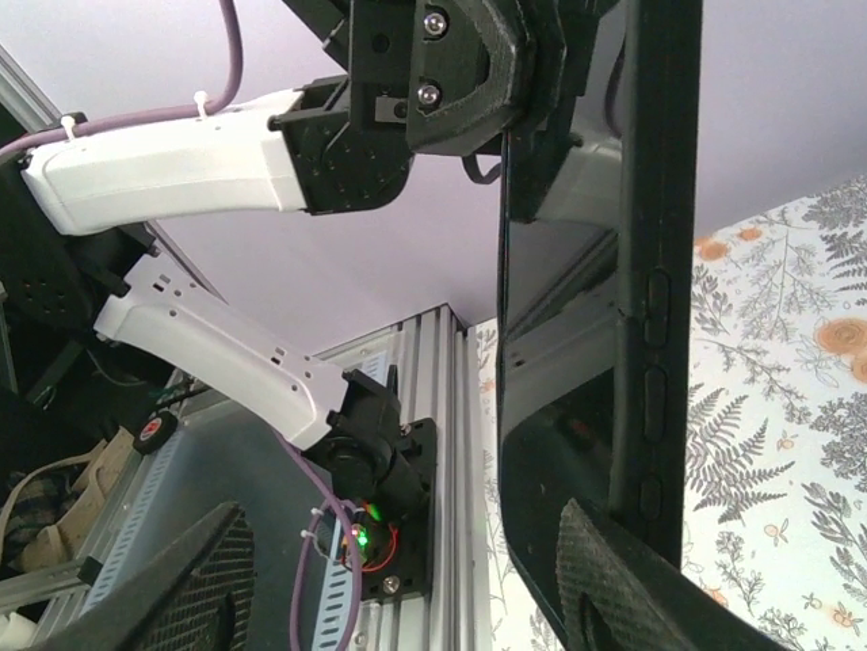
In this image, the phone near (557, 407) sits on the gripper's right.
Along the camera's viewing axis, the phone near (557, 407) is 4 in out.
